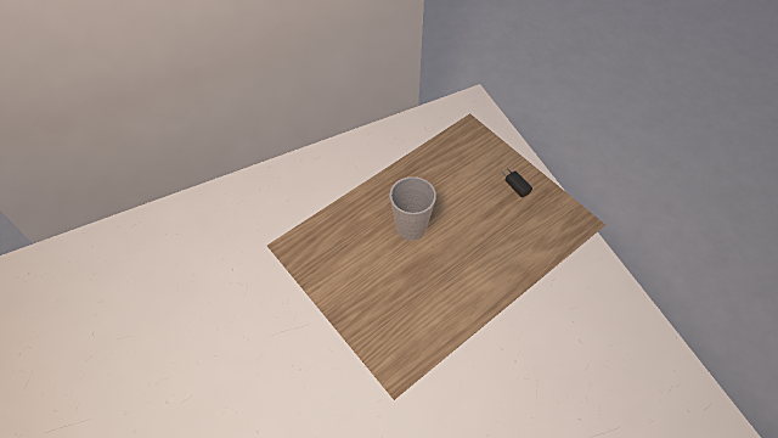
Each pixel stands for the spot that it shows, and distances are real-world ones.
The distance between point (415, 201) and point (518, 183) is 7 in.
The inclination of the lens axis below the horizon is 57 degrees.
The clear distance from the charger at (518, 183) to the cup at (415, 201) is 6 in.
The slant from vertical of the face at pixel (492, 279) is 90 degrees.
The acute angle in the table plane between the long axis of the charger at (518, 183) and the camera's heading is 33 degrees.
